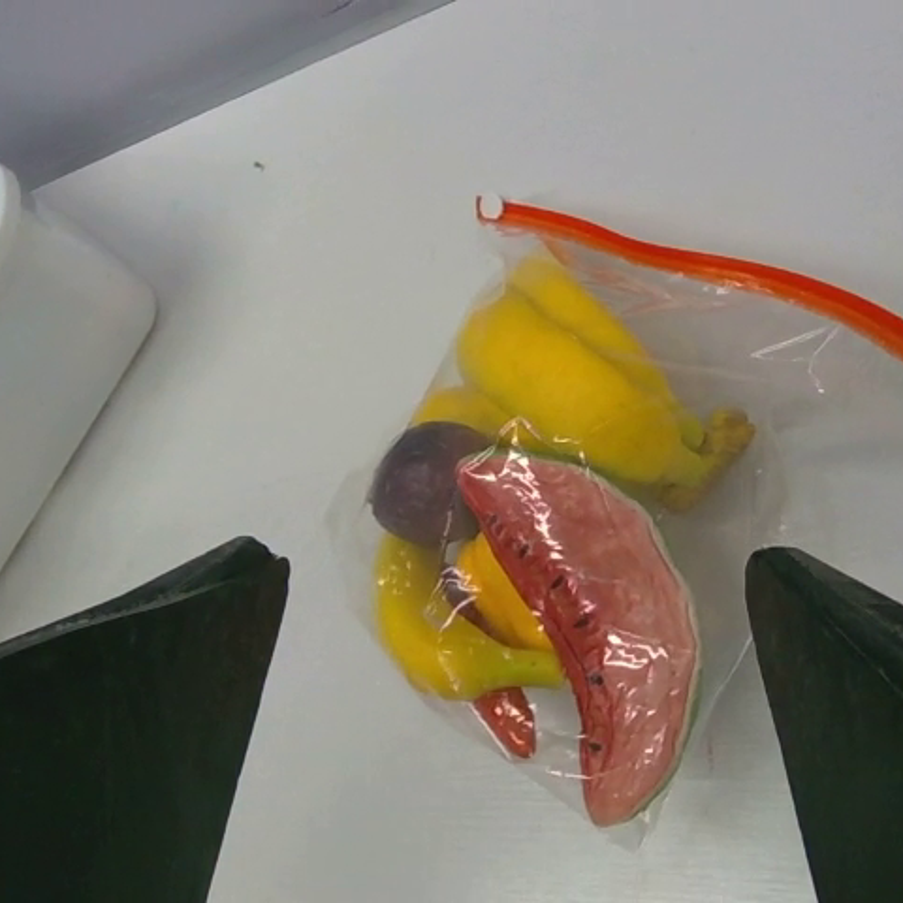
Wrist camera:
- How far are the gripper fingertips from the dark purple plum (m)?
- 0.206 m
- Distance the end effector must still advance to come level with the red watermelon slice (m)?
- 0.063 m
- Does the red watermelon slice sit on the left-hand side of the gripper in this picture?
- no
